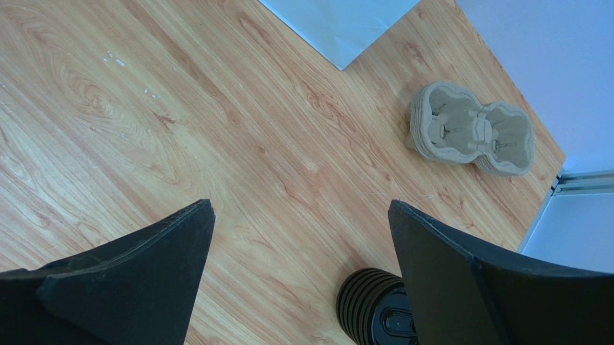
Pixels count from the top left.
From this vantage point, how far off is the point at (x=185, y=297)? approx. 0.114 m
ok so the point at (x=121, y=78) and the point at (x=501, y=92), which one is further away from the camera in this shot the point at (x=501, y=92)
What distance is there between the point at (x=63, y=77) and the point at (x=121, y=78)? approx. 0.050 m
Please report the distance between the lens and the takeout coffee at (x=375, y=309). approx. 0.310 m
What's the z-distance of the point at (x=187, y=20) from the camera? approx. 0.357 m
Measure how far the takeout coffee at (x=375, y=309) and the point at (x=145, y=219) are from each other. approx. 0.251 m
How far do you reckon the point at (x=187, y=20) is from the point at (x=185, y=297)? approx. 0.342 m
Give me the range from the camera to the point at (x=63, y=77). approx. 0.305 m
